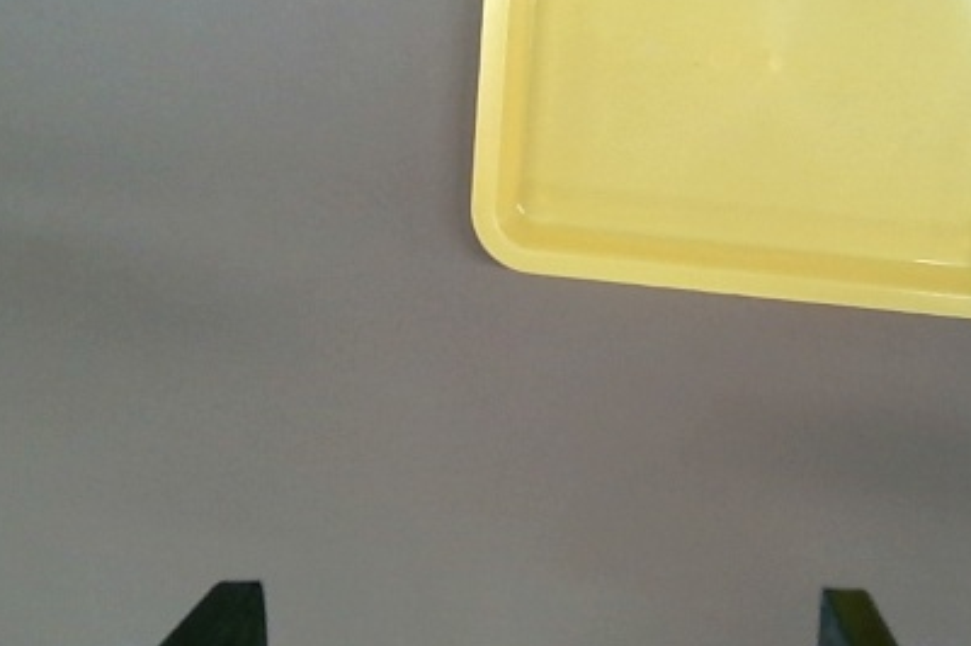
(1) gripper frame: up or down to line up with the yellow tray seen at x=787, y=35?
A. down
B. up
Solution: B
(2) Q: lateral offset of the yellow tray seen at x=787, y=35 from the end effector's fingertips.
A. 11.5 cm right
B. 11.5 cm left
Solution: A
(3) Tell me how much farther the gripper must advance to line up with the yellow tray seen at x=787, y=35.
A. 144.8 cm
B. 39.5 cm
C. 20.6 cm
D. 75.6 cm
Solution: B
